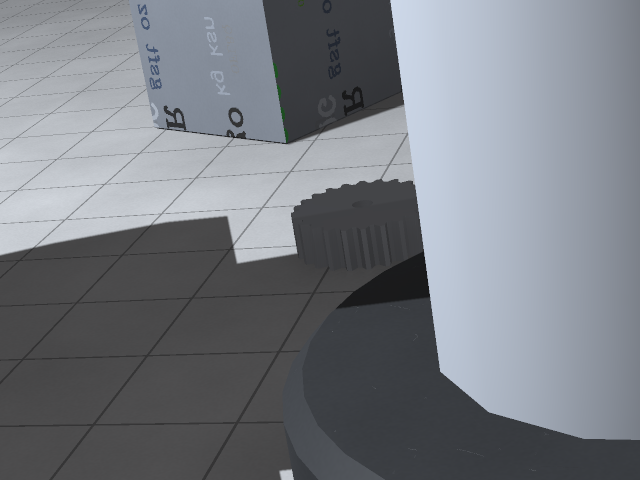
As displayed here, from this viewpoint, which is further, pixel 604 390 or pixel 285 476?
pixel 285 476

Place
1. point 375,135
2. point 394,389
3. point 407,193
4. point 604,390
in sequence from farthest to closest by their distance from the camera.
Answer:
point 375,135 > point 407,193 > point 394,389 > point 604,390

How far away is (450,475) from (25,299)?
0.212 m

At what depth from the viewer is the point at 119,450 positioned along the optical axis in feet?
0.933

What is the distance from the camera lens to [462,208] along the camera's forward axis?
7.58 inches

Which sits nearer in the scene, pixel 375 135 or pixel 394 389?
pixel 394 389

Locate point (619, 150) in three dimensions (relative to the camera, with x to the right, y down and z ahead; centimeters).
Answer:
(3.9, -1.2, 17.5)

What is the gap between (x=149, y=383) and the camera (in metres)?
0.312

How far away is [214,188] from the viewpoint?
1.450ft

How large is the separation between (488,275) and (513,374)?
0.61 inches

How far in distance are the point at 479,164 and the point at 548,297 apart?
0.068 ft

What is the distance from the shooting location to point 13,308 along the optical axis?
37.0cm

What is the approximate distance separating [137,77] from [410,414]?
0.429 metres

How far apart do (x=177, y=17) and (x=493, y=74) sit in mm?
325

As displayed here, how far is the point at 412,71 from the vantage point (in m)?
0.197

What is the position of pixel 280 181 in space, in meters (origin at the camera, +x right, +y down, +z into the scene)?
(-0.013, -0.019, 0.438)

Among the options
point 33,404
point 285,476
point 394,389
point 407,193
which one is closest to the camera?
point 394,389

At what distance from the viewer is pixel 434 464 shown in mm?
192

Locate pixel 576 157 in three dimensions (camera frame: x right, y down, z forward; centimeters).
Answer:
(3.3, -1.1, 17.7)

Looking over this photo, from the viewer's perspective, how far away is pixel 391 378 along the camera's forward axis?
0.219m

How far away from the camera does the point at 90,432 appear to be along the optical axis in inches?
11.57
